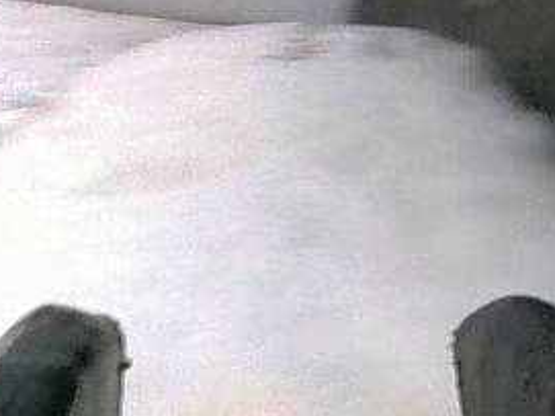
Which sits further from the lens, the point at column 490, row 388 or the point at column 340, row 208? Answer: the point at column 340, row 208
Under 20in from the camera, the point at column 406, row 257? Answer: yes
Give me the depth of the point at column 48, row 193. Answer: ~10.8in
